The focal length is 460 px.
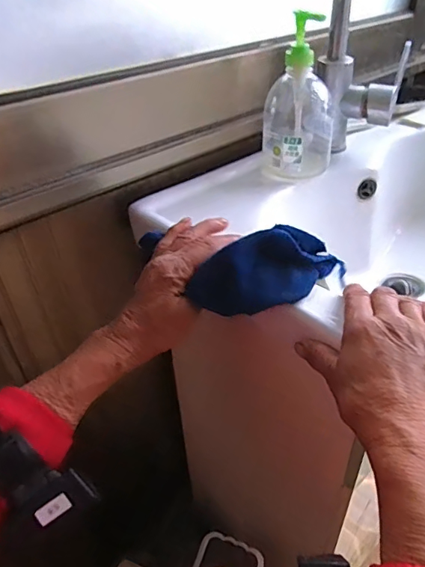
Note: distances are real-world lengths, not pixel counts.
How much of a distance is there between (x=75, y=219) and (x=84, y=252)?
0.039 m

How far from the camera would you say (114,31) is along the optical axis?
1.433 feet

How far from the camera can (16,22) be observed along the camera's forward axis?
0.382 m

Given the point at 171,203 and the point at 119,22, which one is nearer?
the point at 119,22

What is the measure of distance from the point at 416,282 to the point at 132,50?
0.429 metres

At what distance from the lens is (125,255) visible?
0.550 metres

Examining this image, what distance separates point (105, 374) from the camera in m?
0.373

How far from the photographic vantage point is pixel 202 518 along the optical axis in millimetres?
700

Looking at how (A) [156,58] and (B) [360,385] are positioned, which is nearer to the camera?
(B) [360,385]

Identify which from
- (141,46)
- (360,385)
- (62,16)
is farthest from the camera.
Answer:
(141,46)

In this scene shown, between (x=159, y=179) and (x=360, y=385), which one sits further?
(x=159, y=179)

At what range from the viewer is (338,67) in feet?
1.781

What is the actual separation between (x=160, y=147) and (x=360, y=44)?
319 millimetres

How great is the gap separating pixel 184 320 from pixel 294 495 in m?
0.379

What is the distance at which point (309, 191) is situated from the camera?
21.03 inches

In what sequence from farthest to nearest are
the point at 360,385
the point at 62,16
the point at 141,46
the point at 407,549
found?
the point at 141,46, the point at 62,16, the point at 360,385, the point at 407,549

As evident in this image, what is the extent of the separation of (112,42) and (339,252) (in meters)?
0.342

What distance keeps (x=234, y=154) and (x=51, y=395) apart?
35.0 cm

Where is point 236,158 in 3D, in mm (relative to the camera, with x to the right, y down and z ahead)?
(31, -147, 575)

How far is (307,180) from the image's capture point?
53.2 centimetres

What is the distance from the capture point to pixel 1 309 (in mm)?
460

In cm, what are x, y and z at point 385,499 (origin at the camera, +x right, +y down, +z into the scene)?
(10.0, 12.4, 24.7)

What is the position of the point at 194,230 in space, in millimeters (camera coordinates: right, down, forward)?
(-14, -47, 430)
